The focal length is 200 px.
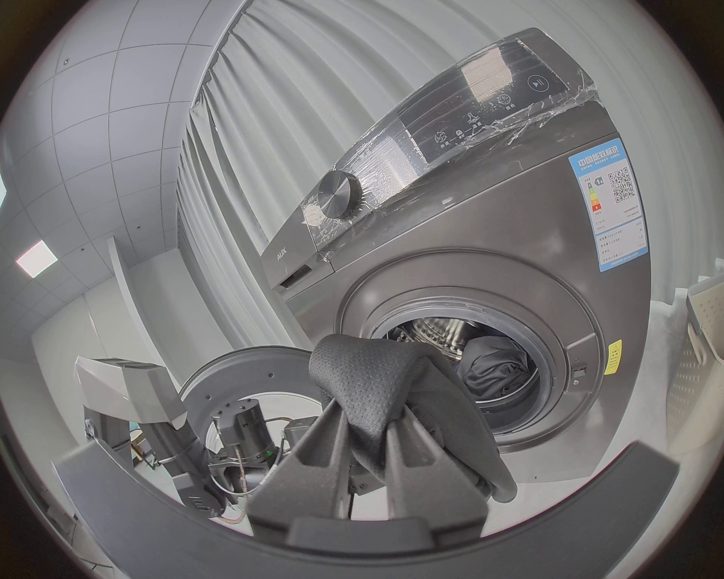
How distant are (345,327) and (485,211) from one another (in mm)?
299

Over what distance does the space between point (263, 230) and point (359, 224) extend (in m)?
1.27

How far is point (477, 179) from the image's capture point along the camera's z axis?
149mm

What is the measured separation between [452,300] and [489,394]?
290 millimetres

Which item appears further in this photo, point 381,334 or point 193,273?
point 193,273

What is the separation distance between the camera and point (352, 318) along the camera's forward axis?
35.1 centimetres

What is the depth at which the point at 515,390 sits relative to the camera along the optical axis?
304 mm

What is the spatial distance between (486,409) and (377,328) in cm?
31.3

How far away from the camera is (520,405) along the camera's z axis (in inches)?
10.54

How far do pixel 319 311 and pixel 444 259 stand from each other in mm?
258

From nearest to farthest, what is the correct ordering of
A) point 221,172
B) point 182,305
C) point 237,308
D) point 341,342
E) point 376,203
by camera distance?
point 341,342 → point 376,203 → point 221,172 → point 237,308 → point 182,305

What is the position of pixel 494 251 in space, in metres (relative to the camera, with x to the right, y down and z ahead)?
(0.133, -0.038, 0.174)

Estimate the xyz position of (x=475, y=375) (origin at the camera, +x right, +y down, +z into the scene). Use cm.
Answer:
(26.9, 20.7, 40.7)

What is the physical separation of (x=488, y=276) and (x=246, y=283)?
5.841ft

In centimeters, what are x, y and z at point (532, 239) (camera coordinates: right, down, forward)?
(16.1, -4.7, 14.7)

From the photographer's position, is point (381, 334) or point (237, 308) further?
point (237, 308)

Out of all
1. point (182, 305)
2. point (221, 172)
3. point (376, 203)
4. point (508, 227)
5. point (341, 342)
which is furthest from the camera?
point (182, 305)

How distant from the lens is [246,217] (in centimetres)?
123.1

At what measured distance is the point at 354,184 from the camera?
212mm

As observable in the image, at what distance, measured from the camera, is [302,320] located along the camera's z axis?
17.32 inches

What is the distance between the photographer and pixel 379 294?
0.29m

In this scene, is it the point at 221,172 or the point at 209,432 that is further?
the point at 221,172

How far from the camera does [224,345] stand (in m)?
3.45
